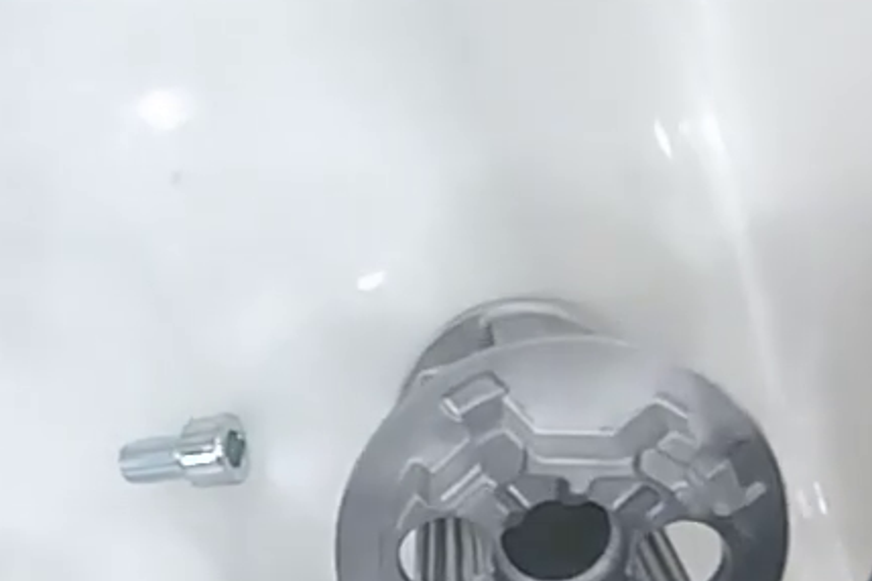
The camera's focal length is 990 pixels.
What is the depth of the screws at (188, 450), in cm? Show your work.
True size ≈ 2.4 cm
Opposite edges: (120, 450), (246, 450)
Apparent size = 246 − 120 = 126 px
Depth = focal length × true size ÷ apparent size = 990 × 2.4 ÷ 126 = 18.9 cm
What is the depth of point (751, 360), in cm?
18.1
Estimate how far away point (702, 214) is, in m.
0.171
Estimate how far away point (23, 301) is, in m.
0.176
